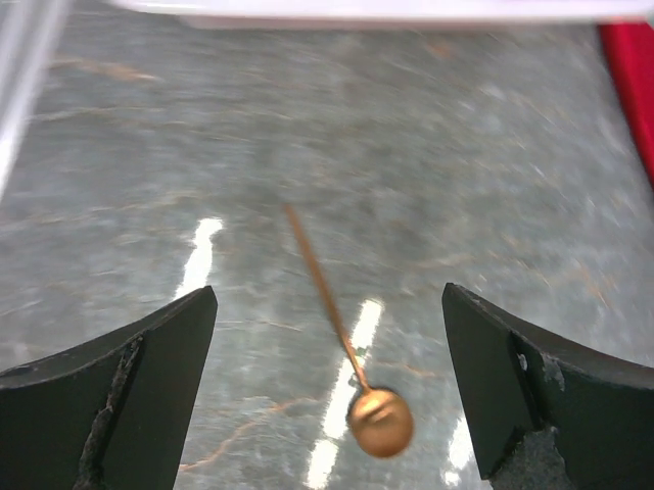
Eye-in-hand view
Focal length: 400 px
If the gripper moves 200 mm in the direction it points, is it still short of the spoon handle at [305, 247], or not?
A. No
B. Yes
A.
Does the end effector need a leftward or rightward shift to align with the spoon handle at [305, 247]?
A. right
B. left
B.
